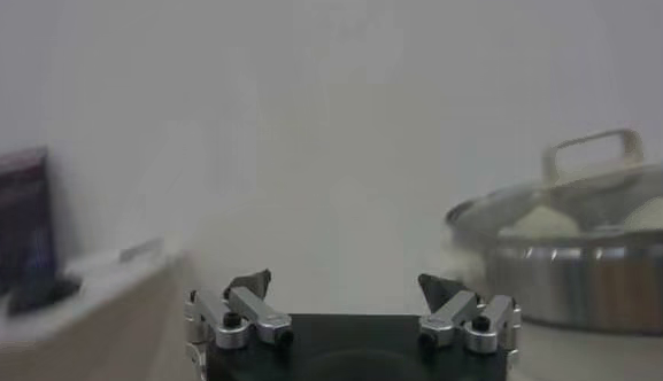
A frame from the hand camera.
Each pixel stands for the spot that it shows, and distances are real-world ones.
Prompt: how far away is the spot at pixel x=247, y=30 from the spot at pixel x=43, y=8
Response: approx. 43.0 cm

Prompt: How far away does the spot at pixel x=43, y=8 sit from the point where this was shot?
Response: approx. 75.0 cm

Prompt: From this vantage point, how far off is the spot at pixel x=247, y=30?
Response: approx. 70.9 cm

Prompt: What's the distance from my viewpoint to the spot at pixel x=302, y=149?
Response: approx. 71.7 cm

Prompt: I wonder if the spot at pixel x=586, y=335 is further away from the camera than the spot at pixel x=117, y=331.
Response: no

Prompt: Quick one: depth of the spot at pixel x=284, y=21?
Response: approx. 69.9 cm

Prompt: Give me the range from the camera to the spot at pixel x=164, y=148.
Response: approx. 74.8 cm

Prompt: If you stretched a string from the spot at pixel x=302, y=149 straight to the spot at pixel x=117, y=331, how long would it be?
Response: approx. 53.9 cm

